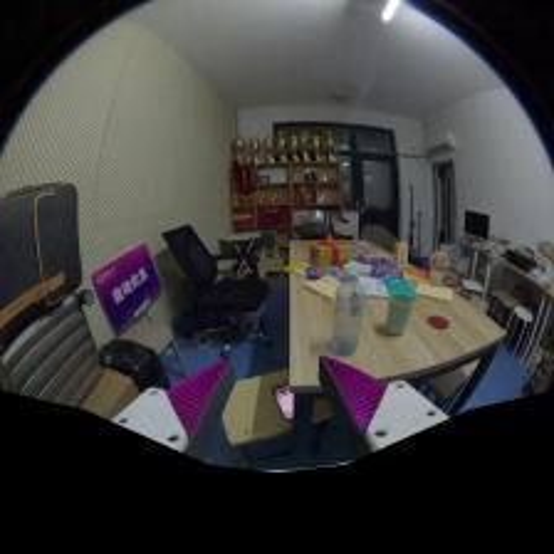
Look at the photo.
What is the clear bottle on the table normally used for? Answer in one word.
Drinking
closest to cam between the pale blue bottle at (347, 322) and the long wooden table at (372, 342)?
the pale blue bottle
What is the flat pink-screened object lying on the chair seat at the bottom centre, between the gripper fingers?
A phone
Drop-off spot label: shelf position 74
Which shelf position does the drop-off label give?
The label gives shelf position 74.
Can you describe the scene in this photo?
This is an indoor room with a cluttered wooden table, several chairs and a shelf topped with a row of gold trophies. A purple sign stands on the left, and a desk with a monitor is on the right. Two gripper fingers with purple pads reach in from the bottom of the view.
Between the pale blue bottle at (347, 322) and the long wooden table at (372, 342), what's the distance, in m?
~0.144 m
